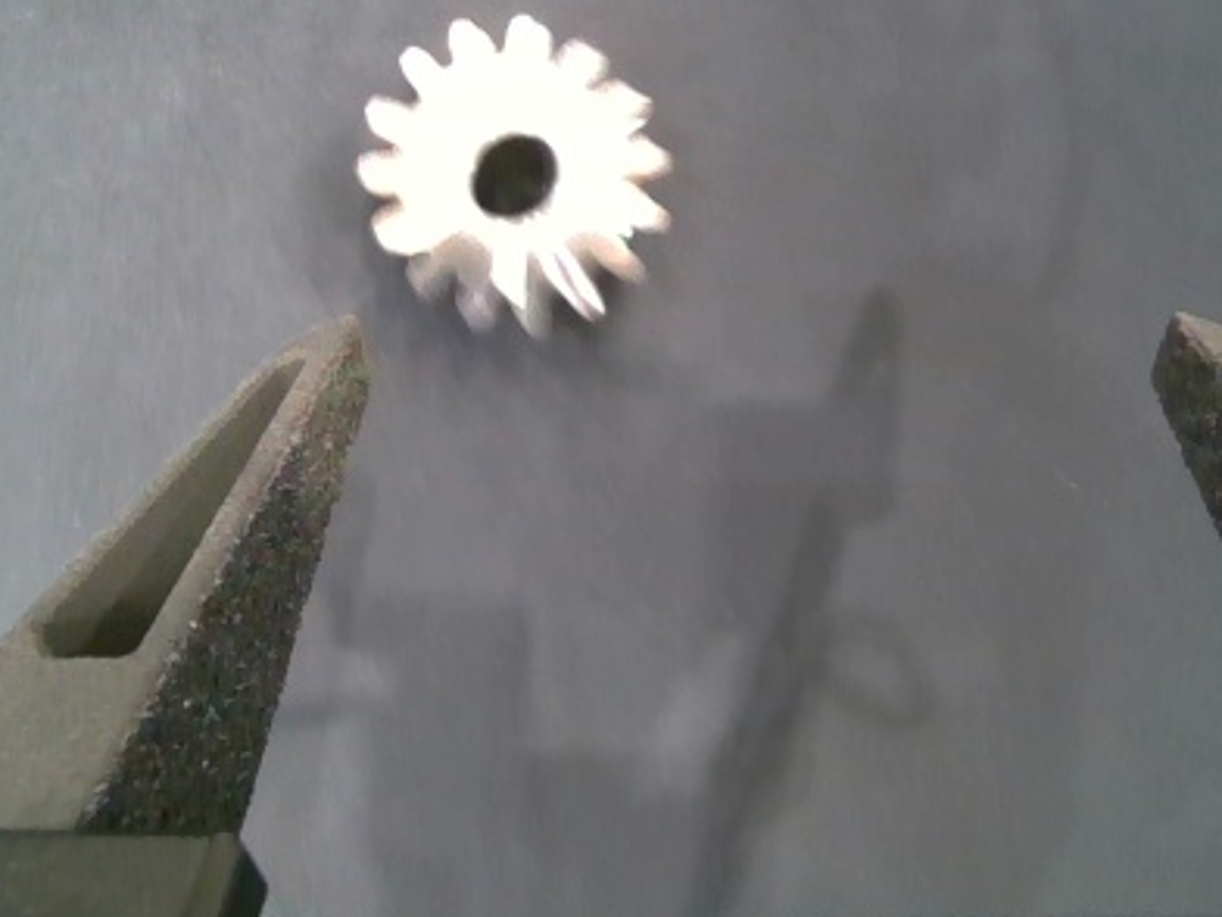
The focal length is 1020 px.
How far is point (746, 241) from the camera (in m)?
0.209
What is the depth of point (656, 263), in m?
0.206
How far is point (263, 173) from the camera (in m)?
0.188
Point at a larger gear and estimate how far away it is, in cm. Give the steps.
Location: (509, 169)
Opposite edges: (399, 63), (609, 272)
Apparent span = sqrt((609 - 399)**2 + (272 - 63)**2) = 296 px
Actual span ~ 4.8 cm
Depth = focal length * actual span / apparent span = 1020 * 4.8 / 296 = 16.5 cm
